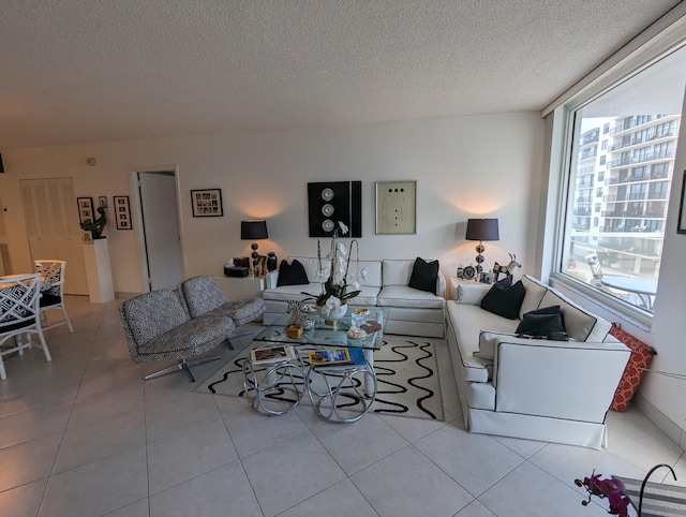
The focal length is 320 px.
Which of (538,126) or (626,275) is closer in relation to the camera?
(626,275)

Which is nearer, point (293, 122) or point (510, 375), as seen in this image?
point (510, 375)

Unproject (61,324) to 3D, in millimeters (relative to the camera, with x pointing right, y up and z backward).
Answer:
(-3415, -800, -3902)

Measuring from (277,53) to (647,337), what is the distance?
10.7 ft

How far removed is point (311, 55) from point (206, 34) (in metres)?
0.70

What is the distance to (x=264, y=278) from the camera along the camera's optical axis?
419 centimetres

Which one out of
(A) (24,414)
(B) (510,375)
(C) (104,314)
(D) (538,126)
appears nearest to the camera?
(B) (510,375)

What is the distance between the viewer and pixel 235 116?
3.80 metres

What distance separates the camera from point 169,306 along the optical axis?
2.97 m

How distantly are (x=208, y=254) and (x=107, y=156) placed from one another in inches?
87.9

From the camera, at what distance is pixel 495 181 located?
3998 millimetres

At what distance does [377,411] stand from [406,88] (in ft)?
9.18

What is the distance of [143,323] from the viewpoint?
8.73 feet

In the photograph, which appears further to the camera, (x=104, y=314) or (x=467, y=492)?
(x=104, y=314)

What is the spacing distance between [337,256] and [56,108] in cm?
340

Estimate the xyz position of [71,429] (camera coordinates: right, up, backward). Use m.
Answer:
(-1.85, -1.16, -2.19)

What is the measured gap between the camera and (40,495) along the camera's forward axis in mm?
1690

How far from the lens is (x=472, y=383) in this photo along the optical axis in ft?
6.68

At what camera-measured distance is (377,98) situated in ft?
10.7

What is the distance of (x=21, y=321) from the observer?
2.99 meters

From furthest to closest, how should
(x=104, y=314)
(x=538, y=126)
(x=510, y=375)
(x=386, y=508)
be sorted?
(x=104, y=314)
(x=538, y=126)
(x=510, y=375)
(x=386, y=508)

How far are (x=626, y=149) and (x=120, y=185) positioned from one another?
6.39 metres

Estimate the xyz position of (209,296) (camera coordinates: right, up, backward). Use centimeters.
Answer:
(-144, -41, -346)
